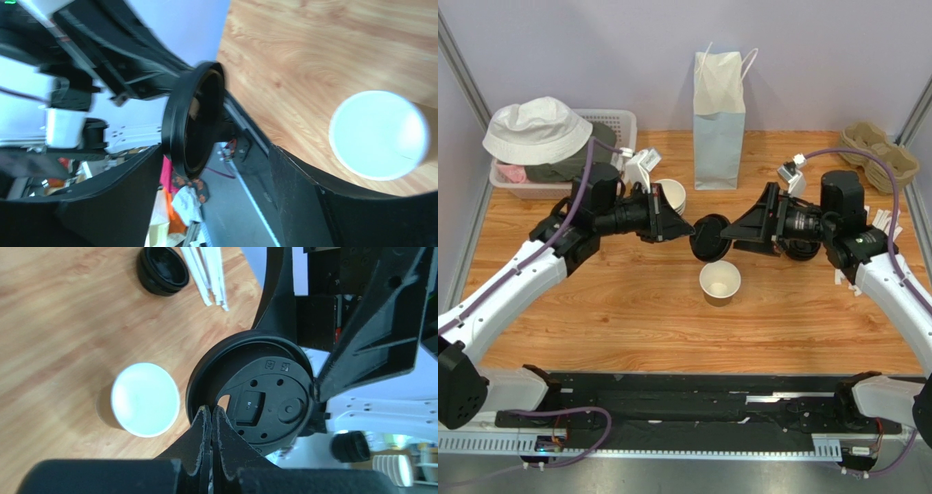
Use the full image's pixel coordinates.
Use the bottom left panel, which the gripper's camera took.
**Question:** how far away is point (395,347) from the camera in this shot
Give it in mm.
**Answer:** 181 mm

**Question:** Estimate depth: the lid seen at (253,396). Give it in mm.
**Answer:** 153 mm

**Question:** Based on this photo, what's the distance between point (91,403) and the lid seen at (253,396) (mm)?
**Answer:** 273 mm

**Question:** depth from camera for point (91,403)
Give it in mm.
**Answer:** 343 mm

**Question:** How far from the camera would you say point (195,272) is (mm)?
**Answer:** 531 mm

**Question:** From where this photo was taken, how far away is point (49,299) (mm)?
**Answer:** 333 mm

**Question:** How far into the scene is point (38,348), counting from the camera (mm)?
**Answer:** 313 mm

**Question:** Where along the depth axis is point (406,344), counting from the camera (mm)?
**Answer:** 175 mm

